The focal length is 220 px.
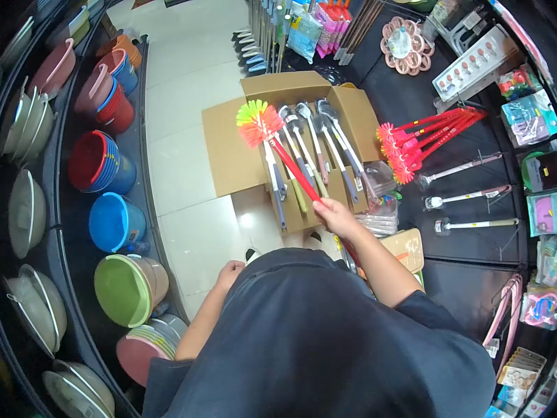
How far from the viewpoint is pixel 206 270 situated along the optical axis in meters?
1.340

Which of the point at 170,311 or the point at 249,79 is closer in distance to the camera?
the point at 249,79

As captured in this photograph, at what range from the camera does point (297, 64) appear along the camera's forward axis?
1253 millimetres

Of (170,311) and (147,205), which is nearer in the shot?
(170,311)

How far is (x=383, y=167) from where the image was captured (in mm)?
1181

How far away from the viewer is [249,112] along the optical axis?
15.84 inches

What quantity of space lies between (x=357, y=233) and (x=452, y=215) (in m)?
0.738

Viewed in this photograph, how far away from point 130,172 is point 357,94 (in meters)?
1.411

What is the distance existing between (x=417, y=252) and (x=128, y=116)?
2.035m

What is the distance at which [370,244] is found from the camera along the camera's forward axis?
1.363ft

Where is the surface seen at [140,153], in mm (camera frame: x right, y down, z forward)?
(-973, -393, 1242)

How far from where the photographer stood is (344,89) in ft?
3.047

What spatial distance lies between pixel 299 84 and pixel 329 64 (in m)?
0.432

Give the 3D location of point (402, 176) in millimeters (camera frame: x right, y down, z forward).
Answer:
(529, -140, 798)

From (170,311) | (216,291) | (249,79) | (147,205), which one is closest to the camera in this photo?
(216,291)

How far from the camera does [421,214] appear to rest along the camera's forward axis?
100.0 cm

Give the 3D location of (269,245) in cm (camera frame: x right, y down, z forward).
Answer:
(-5.9, 23.8, 139.9)

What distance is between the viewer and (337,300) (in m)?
0.267

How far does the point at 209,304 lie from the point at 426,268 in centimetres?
123.4

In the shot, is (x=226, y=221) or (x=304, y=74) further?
(x=226, y=221)

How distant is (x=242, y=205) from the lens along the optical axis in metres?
1.435

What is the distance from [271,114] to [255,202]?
3.513ft

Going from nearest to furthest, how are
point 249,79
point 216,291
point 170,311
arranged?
point 216,291 < point 249,79 < point 170,311
